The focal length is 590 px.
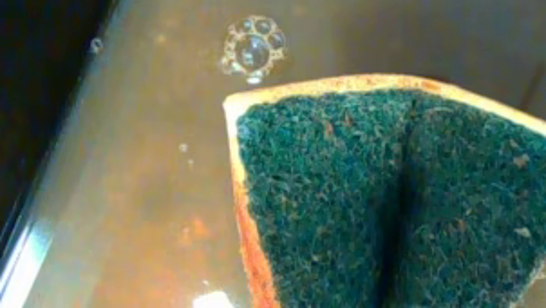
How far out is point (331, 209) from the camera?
8.7 cm

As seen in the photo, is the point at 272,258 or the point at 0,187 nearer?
the point at 272,258

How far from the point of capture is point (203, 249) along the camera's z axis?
156mm

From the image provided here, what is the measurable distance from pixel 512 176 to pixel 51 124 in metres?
0.116

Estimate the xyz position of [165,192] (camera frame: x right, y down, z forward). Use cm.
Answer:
(-2.7, 1.0, 15.7)

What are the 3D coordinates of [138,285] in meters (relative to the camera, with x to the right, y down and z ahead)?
(-0.034, 0.034, 0.160)

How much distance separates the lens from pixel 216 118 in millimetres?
153

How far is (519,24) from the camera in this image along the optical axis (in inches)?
5.38

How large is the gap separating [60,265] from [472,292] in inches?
4.59

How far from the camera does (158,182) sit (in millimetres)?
157

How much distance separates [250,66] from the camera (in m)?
0.150

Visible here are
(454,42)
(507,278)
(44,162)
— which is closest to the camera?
(507,278)

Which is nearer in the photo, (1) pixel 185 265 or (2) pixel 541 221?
(2) pixel 541 221

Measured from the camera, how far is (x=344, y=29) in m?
0.145

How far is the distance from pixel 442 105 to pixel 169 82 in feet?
0.279

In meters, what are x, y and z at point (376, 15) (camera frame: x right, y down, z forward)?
(0.026, -0.034, 0.143)

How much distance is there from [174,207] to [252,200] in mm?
72

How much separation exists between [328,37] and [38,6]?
0.208 ft

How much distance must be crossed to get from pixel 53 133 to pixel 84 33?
0.087ft

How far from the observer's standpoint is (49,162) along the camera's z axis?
161 millimetres

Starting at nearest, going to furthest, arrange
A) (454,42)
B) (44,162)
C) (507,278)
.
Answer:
1. (507,278)
2. (454,42)
3. (44,162)

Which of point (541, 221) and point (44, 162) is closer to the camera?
point (541, 221)

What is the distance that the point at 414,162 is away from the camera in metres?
0.088
